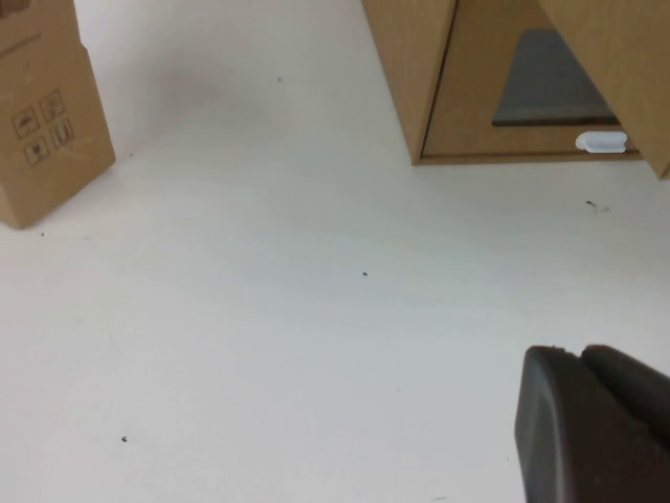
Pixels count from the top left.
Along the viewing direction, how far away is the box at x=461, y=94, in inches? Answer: 16.3
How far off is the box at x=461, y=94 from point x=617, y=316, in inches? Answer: 6.6
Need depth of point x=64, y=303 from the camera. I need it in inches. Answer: 14.4
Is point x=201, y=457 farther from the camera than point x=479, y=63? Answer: no
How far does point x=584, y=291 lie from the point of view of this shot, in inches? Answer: 14.8
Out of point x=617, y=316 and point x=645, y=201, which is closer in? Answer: point x=617, y=316
